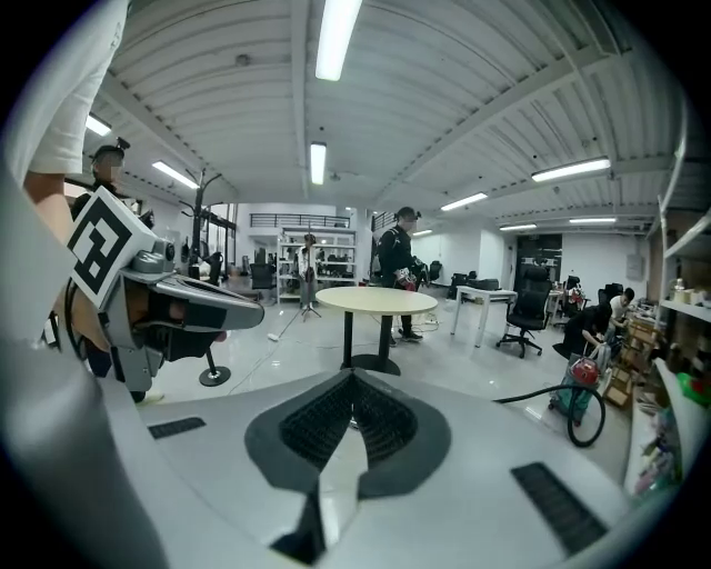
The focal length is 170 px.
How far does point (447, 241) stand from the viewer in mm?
5523

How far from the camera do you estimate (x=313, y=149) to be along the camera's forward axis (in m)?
1.781

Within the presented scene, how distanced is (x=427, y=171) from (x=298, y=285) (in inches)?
148.34

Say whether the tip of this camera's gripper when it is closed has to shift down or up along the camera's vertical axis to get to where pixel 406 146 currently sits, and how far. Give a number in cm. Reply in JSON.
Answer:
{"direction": "up", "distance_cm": 222.5}

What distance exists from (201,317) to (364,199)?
4903 millimetres

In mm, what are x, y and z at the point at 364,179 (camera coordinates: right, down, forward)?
(229, -2353, 3174)

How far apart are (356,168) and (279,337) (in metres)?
3.169

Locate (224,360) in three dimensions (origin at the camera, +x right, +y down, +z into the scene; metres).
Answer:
(-1.320, 0.719, 1.390)

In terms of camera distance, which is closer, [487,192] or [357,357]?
[357,357]

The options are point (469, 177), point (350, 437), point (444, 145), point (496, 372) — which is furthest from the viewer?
point (469, 177)

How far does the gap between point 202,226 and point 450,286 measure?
9089 mm

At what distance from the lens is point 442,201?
3854 mm

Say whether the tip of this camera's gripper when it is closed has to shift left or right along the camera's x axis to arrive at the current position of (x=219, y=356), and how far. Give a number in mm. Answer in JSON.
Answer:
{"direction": "left", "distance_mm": 1430}

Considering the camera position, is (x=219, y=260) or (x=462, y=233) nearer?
(x=219, y=260)

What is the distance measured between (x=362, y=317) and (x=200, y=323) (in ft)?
9.895

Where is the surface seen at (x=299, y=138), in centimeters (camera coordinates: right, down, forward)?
(-73.6, -204.5, 173.7)

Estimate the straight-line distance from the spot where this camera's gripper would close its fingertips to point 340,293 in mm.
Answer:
1250

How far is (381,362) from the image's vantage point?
48.83 inches

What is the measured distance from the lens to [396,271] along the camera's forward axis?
5.965ft

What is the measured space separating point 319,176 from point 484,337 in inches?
148.25

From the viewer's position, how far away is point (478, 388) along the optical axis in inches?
44.93

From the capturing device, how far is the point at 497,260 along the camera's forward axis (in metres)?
4.487

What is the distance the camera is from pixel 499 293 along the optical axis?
5.887ft

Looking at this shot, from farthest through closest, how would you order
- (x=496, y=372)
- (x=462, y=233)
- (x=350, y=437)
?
(x=462, y=233), (x=496, y=372), (x=350, y=437)

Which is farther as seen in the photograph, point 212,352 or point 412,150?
point 412,150

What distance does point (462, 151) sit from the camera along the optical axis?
1.833m

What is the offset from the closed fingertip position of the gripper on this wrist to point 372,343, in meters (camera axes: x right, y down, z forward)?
(0.240, 0.621, 1.932)
